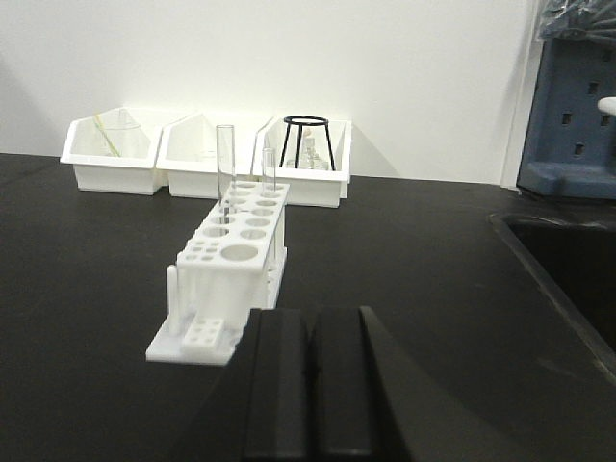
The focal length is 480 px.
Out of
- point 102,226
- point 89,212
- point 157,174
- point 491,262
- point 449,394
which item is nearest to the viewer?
point 449,394

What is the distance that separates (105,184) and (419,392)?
812mm

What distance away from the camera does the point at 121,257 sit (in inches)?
23.02

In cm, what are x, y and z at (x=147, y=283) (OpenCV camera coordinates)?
(-17.6, 7.5, 52.7)

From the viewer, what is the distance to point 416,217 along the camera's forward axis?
2.504 ft

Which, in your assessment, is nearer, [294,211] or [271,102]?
[294,211]

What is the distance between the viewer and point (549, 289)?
21.79 inches

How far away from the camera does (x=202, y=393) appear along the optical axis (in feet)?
1.22

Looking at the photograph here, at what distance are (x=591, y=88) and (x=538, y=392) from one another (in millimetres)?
681

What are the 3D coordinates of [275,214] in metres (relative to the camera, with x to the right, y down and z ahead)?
(-0.032, -0.001, 0.478)

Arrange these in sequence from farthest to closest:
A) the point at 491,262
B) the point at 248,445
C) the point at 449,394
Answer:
the point at 491,262 > the point at 449,394 > the point at 248,445

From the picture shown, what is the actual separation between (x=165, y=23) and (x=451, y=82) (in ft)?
1.82

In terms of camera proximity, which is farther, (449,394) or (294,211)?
(294,211)

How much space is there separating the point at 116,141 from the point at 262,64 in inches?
12.06

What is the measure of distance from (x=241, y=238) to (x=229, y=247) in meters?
0.02

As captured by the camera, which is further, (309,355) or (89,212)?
(89,212)

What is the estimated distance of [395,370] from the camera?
0.287 ft

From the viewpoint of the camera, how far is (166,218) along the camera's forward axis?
2.324 ft

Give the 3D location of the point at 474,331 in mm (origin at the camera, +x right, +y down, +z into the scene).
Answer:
(164, 114, 469)

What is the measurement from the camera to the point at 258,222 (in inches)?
18.28

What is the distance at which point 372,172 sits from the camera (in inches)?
38.51

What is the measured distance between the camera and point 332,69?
3.007 feet

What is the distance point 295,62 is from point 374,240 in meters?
0.43
